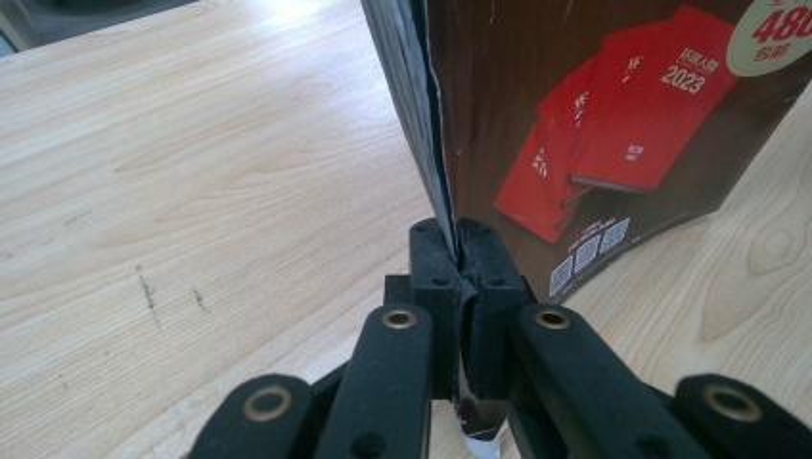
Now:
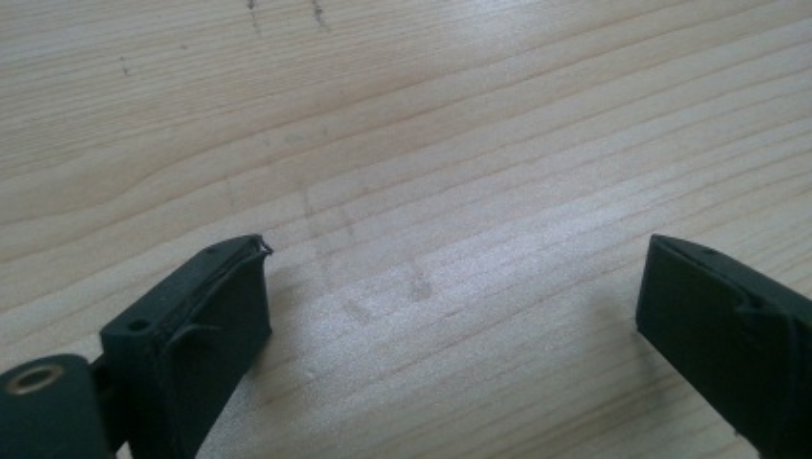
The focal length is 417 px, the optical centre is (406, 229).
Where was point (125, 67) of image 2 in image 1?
[64, 382]
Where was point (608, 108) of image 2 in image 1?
hidden
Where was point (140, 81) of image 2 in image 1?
[77, 390]
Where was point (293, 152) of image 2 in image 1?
[197, 414]
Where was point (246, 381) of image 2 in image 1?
out of view
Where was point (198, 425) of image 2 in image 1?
on the gripper
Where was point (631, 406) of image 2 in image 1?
out of view
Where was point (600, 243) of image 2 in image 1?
hidden
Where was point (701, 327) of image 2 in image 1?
on the gripper
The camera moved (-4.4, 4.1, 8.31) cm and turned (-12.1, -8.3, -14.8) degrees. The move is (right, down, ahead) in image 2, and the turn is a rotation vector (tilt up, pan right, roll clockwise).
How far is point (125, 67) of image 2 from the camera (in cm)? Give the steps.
In image 1: (64, 382)
Lens distortion: small
Without the rotation = (64, 382) rotated by (12.1, 8.3, 14.8) degrees = (150, 207)
Parallax in y = 207 - 67 = 140 px
Pixels from centre = 207 - 229 = -22 px
Depth = (focal length * move down - pixels from centre * move ahead) / parallax = (417 * 4.1 - (-22) * 8.31) / 140 = (1709.7 - (-182.82)) / 140 = 1892.52 / 140 = 13.5 cm
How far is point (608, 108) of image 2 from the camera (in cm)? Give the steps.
In image 1: hidden, so can't triangulate
Depth by eye ~ 13.1 cm
